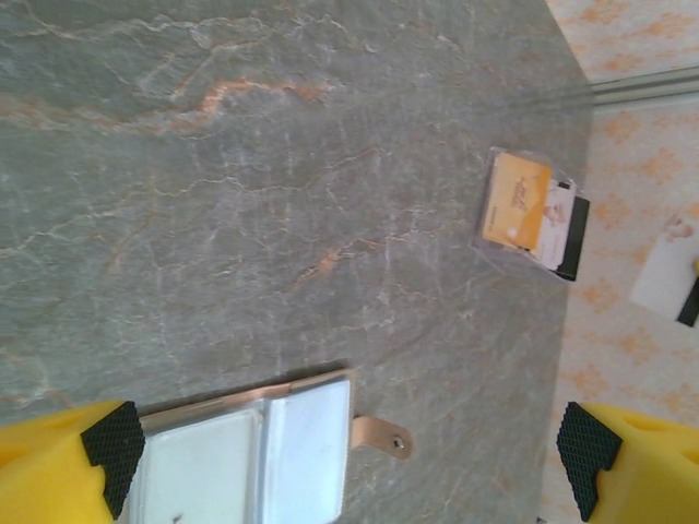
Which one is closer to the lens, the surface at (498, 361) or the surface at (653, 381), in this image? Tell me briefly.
Going with the surface at (498, 361).
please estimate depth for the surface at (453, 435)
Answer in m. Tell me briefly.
I'd estimate 0.423 m.
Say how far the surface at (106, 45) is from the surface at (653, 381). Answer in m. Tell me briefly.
Roughly 0.776 m.
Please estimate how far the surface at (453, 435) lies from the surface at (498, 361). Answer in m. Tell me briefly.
Straight line: 0.112 m.
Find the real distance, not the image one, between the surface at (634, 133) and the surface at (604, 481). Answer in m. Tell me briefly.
The distance is about 0.798 m.
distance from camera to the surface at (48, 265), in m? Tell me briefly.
Looks like 0.158 m.
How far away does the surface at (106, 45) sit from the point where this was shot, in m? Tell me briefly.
Close to 0.165 m.
